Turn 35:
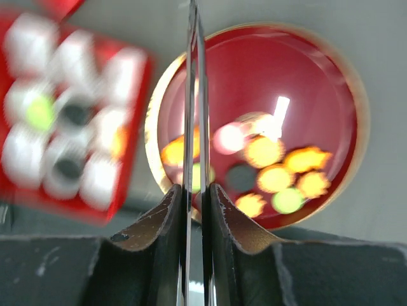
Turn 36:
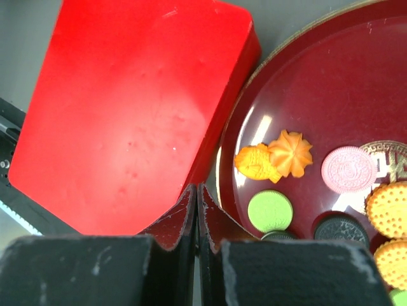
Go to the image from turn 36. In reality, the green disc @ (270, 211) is 0.045 m wide.
